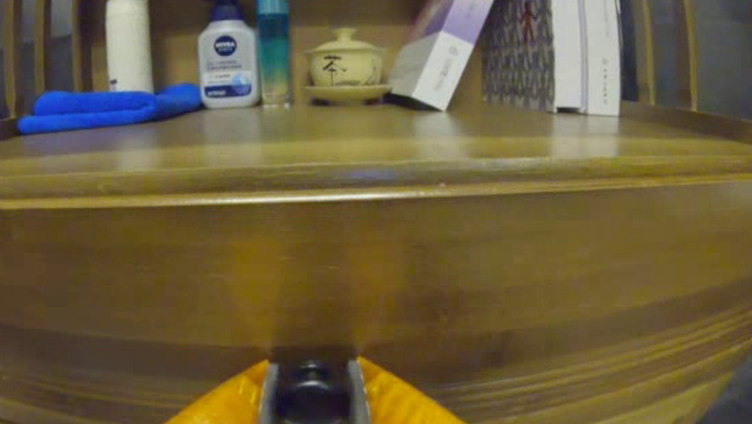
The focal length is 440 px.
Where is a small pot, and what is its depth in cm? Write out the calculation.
Position in the image: (345, 60)
Endpoints: (310, 57), (382, 57)
Size in the image = 382 − 310 = 72 px
Physical size ≈ 6.7 cm
Distance from the camera = focal length × physical size / size in the image = 440 × 6.7 / 72 = 40.9 cm
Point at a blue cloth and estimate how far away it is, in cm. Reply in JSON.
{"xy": [68, 110], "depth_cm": 32.6}
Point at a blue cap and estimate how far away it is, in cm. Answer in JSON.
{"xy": [226, 6], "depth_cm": 41.5}
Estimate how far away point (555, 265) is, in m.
0.127
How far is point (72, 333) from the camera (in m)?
0.139
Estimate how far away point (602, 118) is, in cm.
26.8
